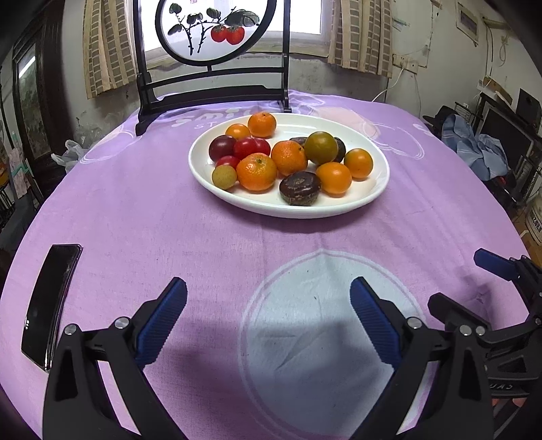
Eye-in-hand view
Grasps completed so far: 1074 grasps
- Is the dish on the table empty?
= No, it holds fruit.
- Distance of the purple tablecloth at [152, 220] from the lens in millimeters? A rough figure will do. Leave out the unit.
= 202
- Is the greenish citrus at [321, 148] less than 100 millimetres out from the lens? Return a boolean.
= false
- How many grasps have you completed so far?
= I have completed 1074 grasps so far.
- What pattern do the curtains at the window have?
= A checked pattern.
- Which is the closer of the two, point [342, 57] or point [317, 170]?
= point [317, 170]
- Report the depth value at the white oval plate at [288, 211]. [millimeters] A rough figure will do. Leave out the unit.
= 166
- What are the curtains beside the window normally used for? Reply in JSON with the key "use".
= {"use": "covering a window to block light and give privacy"}
